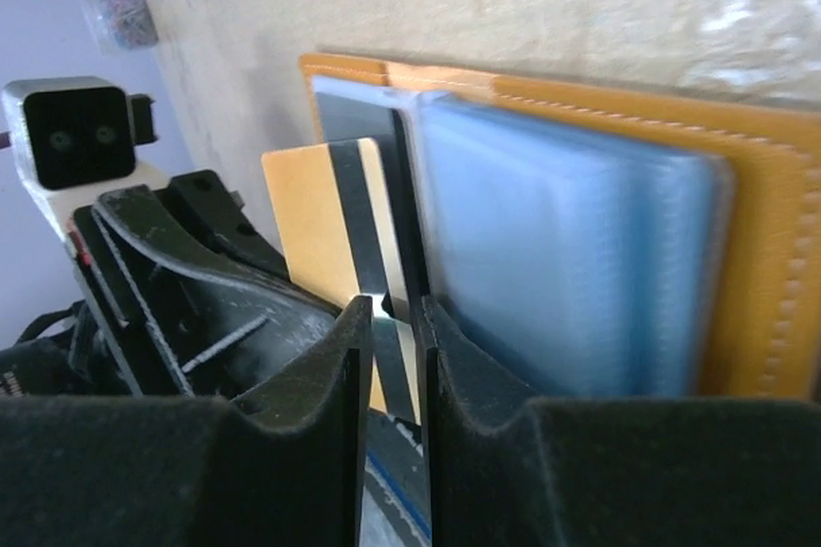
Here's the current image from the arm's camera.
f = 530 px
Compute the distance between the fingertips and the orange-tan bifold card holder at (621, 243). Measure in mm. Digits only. 84
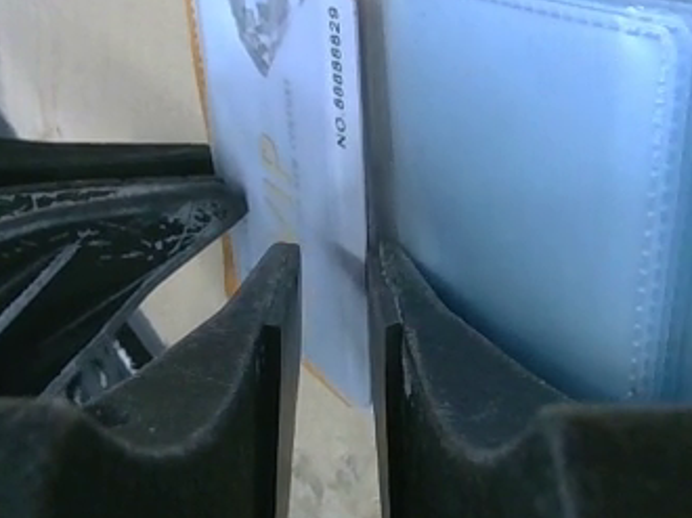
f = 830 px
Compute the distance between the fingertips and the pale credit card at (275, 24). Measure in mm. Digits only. 43
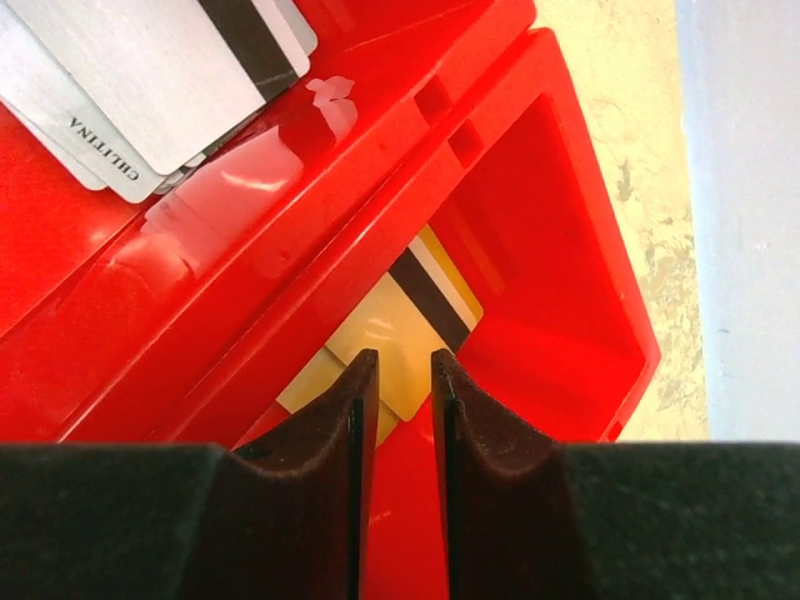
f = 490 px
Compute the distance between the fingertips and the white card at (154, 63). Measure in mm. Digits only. 101
